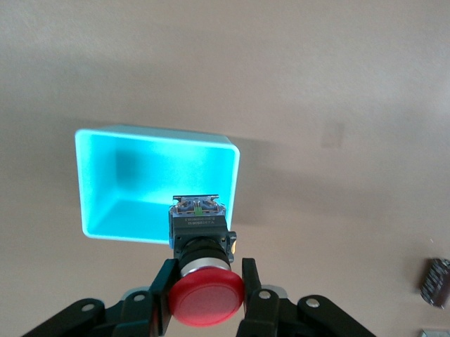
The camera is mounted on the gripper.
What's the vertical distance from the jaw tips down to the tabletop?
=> To bring its tips level with the tabletop, the hand must descend 6.8 inches.
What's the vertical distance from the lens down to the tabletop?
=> The lens's height over the tabletop is 12.1 inches.
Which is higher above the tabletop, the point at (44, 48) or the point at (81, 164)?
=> The one that's higher is the point at (81, 164).
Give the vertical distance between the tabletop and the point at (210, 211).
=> Measured up from the tabletop, the point at (210, 211) is at 5.6 inches.
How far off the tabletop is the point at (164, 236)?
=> The point at (164, 236) is 2.5 inches above the tabletop.
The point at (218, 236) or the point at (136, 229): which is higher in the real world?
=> The one that's higher is the point at (218, 236).
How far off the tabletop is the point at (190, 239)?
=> Measured up from the tabletop, the point at (190, 239) is at 6.7 inches.
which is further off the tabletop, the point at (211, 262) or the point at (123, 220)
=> Of the point at (211, 262) and the point at (123, 220), the point at (211, 262) is higher.
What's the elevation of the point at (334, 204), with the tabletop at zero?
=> Measured up from the tabletop, the point at (334, 204) is at 0.0 inches.
